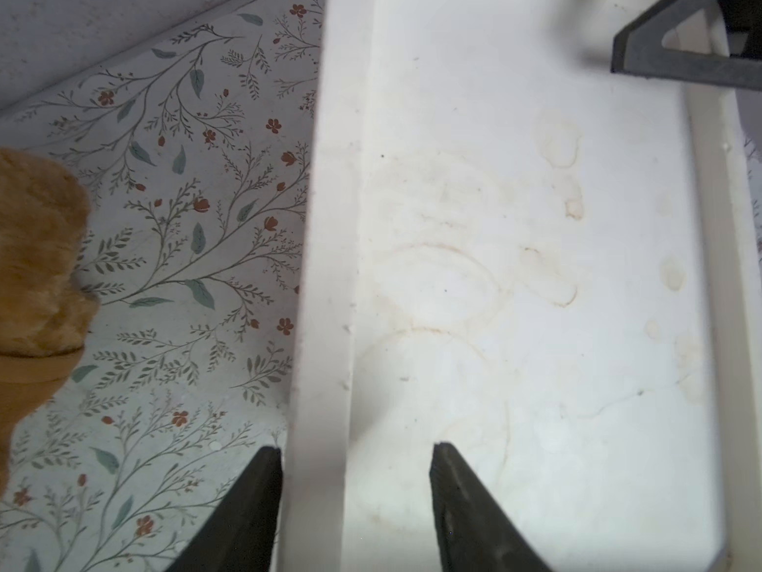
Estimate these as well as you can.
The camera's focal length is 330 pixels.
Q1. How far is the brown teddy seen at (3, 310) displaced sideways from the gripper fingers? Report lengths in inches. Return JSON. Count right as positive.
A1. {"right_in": -9.9}

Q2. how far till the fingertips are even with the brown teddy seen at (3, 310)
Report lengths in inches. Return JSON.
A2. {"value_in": 5.1}

